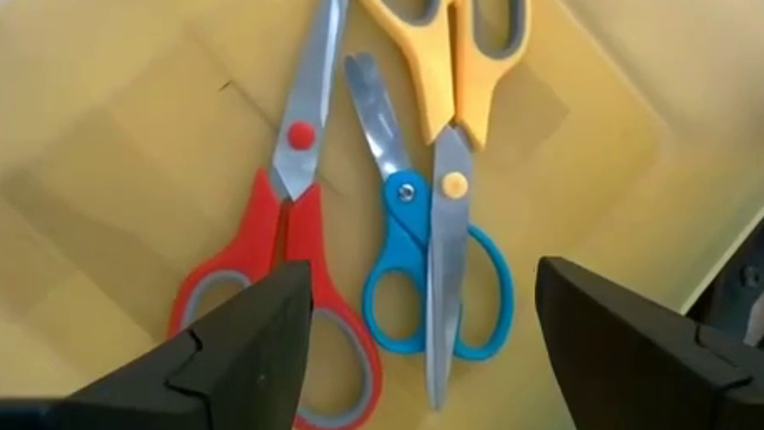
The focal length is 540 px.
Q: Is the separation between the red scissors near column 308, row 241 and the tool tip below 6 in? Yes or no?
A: Yes.
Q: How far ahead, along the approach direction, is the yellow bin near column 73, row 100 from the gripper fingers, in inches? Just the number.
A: 3.6
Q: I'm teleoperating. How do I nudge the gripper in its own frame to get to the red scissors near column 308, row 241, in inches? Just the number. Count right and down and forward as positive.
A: [-1.5, 1.1, 3.1]
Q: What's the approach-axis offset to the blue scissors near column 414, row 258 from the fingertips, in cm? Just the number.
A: 8.4
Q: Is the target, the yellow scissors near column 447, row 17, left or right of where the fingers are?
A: right
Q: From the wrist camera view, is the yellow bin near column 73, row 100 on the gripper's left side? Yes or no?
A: Yes.
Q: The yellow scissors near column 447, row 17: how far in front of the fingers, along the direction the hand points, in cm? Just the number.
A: 13.2
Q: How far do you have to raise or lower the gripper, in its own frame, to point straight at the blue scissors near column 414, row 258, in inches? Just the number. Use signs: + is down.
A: 1.5
